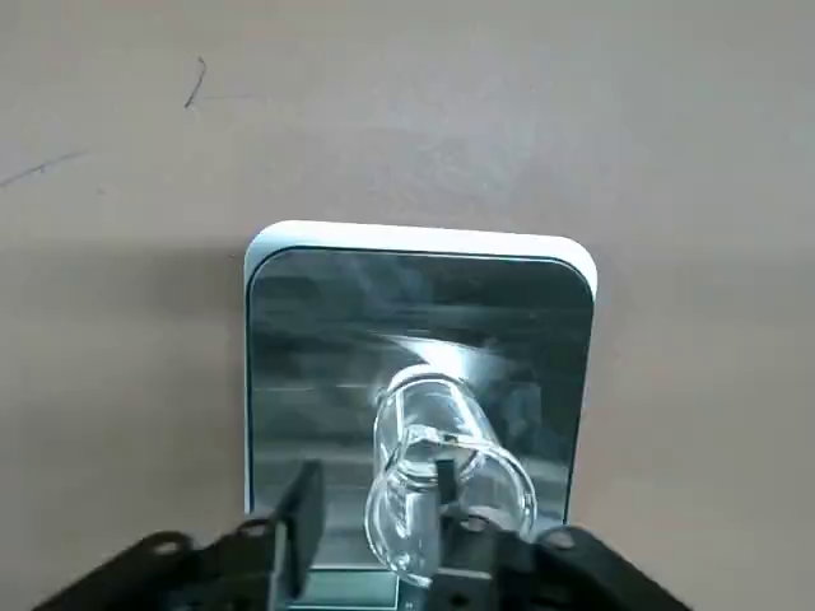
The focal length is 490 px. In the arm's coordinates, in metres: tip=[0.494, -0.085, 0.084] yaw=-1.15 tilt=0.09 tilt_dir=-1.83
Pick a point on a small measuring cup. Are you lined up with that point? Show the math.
Small measuring cup: pixel (410, 500)
Going straight down, the gripper lands at: (381, 475)
Error right in the picture ≈ 0.009 m
Error up in the picture ≈ -0.004 m
Picture right, in the arm's axes = (cos(yaw), sin(yaw)) = (cos(-1.15), sin(-1.15)) = (0.408, -0.913)
Picture up, in the arm's axes = (-sin(yaw), cos(yaw)) = (0.913, 0.408)
Move = error right × picture right + error up × picture up = 0.009 × (0.408, -0.913) + (-0.004) × (0.913, 0.408) = (0.000, -0.010) m
Target = tip + move = (0.494, -0.085) + (0.000, -0.010) = (0.494, -0.095) m
Length of the move = √(0.000² + (-0.010)²) = 0.010 m
Lined up (within 0.02 m)? 0.010 < 0.02, so yes
